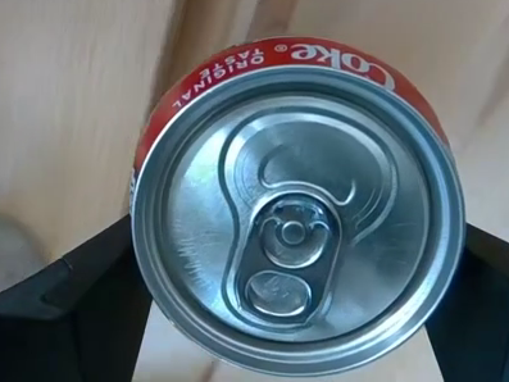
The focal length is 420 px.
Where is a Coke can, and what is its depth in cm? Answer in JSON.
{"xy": [299, 219], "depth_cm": 7.3}
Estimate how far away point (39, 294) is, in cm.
6.1
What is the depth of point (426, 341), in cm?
21.0
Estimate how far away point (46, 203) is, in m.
0.18
